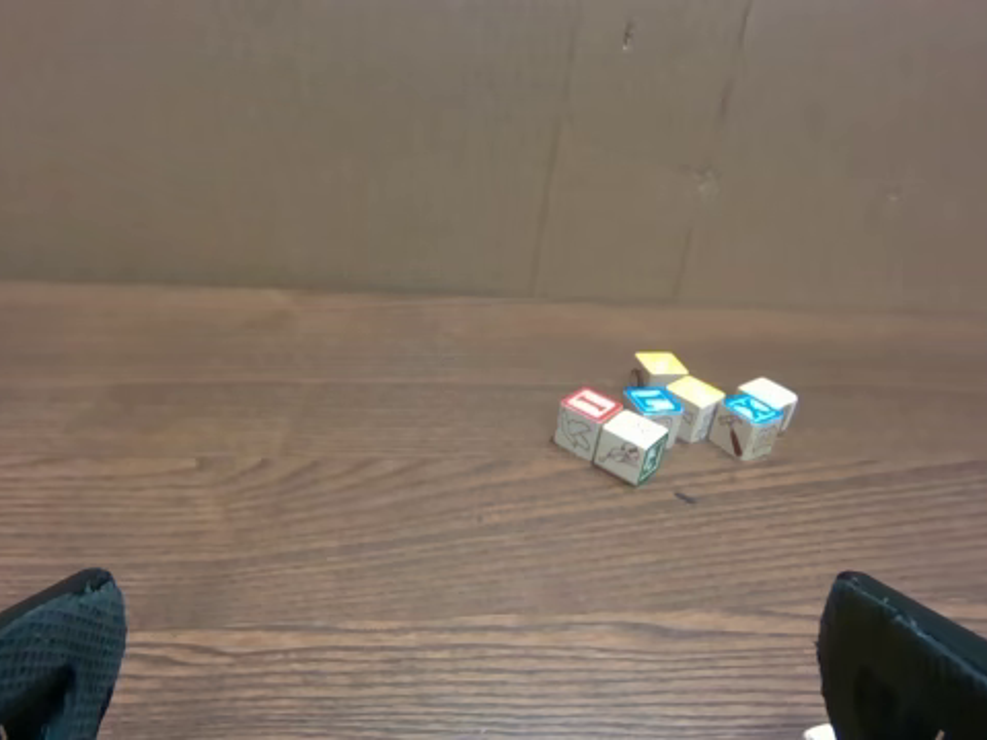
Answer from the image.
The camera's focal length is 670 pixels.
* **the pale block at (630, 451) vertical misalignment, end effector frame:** 0.14 meters down
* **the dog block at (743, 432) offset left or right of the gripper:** 0.18 meters right
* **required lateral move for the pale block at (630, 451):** right
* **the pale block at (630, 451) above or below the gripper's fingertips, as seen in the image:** above
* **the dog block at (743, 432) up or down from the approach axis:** down
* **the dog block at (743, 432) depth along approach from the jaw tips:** 0.30 meters
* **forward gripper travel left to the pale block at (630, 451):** 0.26 meters
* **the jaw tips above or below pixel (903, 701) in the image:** above
